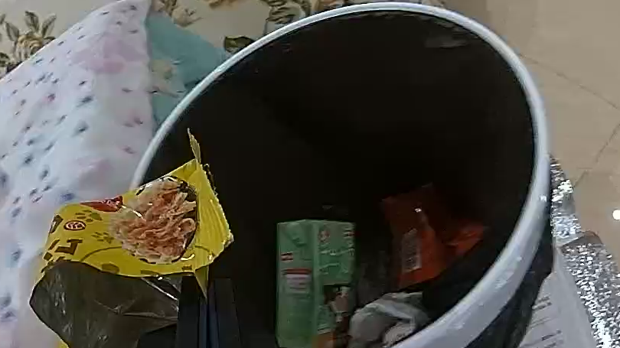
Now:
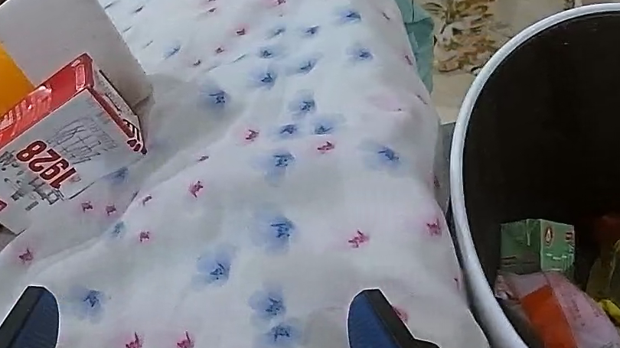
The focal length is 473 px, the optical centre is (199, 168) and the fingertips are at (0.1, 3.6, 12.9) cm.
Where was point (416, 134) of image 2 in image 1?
[103, 178]
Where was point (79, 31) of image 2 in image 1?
out of view
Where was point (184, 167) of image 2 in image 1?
out of view
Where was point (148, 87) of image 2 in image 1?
out of view
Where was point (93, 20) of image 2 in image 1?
out of view
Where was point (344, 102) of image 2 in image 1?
[62, 166]
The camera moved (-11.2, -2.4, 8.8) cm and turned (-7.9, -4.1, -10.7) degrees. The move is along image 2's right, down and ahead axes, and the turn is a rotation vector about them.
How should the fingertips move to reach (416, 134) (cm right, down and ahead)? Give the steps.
Match in image 1: (103, 178)
Lens distortion: too large to triangulate
Depth by eye ≈ 16.1 cm
Right of the camera ≈ 8.0 cm
Down from the camera ≈ -1.2 cm
From the fingertips = (right, down, depth) - fingertips = (8.0, -1.2, 16.1) - (0.1, 3.6, 12.9) = (7.9, -4.8, 3.2) cm
Between the fingers? no
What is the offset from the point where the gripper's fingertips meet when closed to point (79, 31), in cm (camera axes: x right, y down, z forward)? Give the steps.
Match in image 1: out of view, so can't triangulate
Depth by eye ≈ 20.3 cm
Right of the camera ≈ -5.4 cm
Down from the camera ≈ -6.2 cm
From the fingertips = (right, down, depth) - fingertips = (-5.4, -6.2, 20.3) - (0.1, 3.6, 12.9) = (-5.5, -9.8, 7.4) cm
Between the fingers? no
